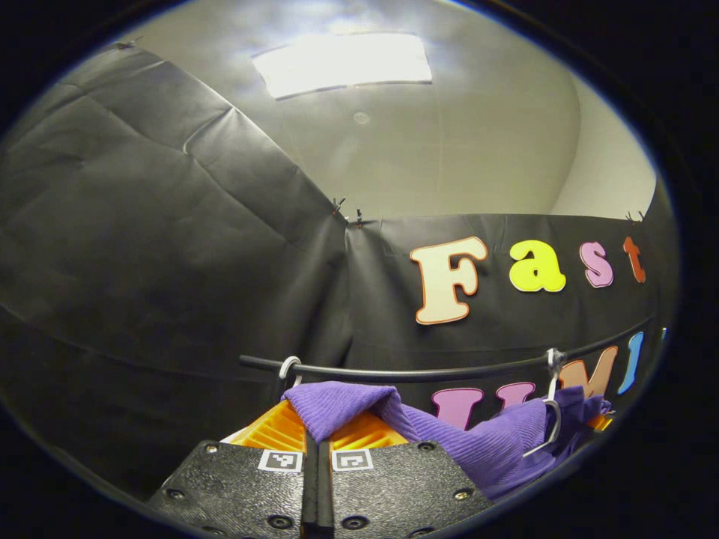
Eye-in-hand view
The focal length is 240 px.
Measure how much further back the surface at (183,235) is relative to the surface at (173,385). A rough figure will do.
0.07 m
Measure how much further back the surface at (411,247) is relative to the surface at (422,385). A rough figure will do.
0.27 m
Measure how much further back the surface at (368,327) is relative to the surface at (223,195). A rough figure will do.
0.36 m
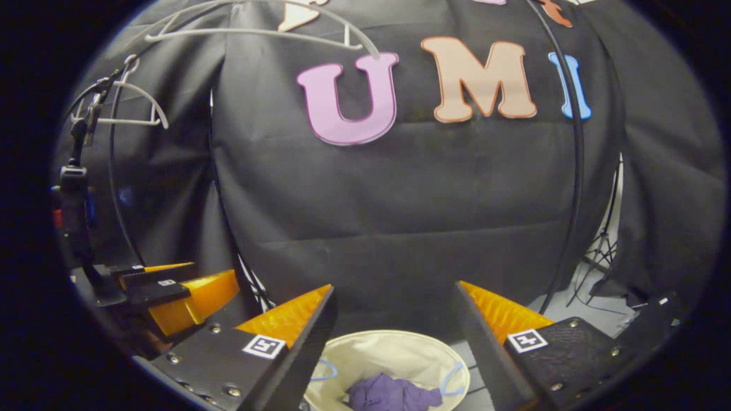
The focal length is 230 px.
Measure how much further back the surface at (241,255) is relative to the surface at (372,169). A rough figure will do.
0.10 m
